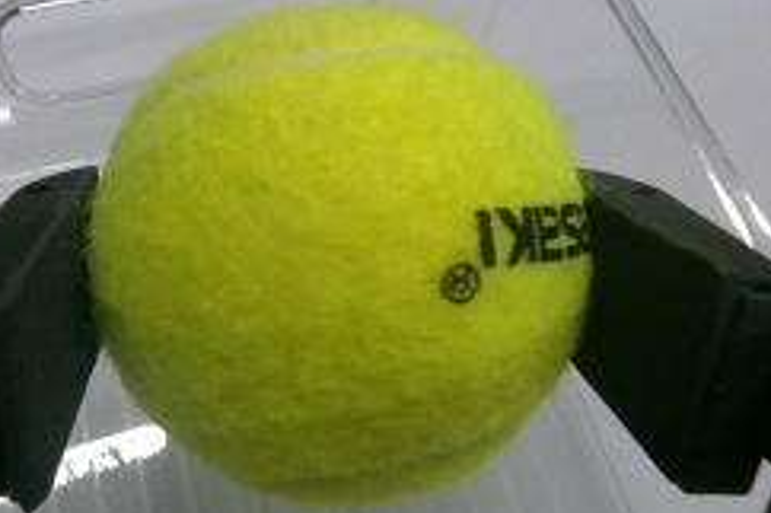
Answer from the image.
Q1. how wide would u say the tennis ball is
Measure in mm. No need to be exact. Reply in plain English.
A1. I'd say 66 mm.

